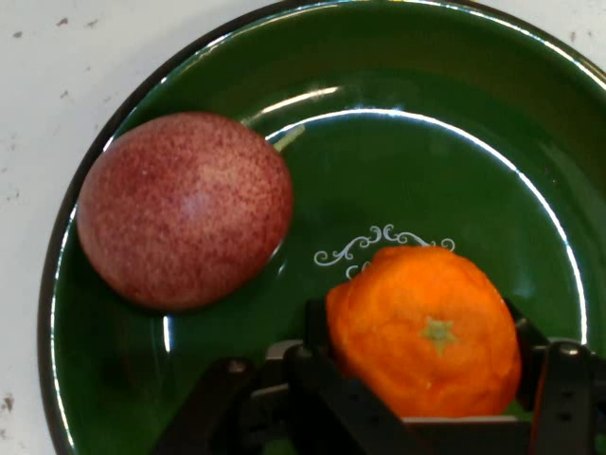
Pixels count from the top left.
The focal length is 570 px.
Two claims: the red fruit near (184,215) is to the left of the orange near (421,326), or the red fruit near (184,215) is to the right of the orange near (421,326), from the camera's view. Which direction appears in the true claim: left or right?
=> left
Suppose the red fruit near (184,215) and the orange near (421,326) swapped spots. In the image, which side of the red fruit near (184,215) would the orange near (421,326) then be on: right or left?
=> left
To slide the green plate near (453,132) toward the centre of the photo, which side of it should you push on, left or right?
=> right
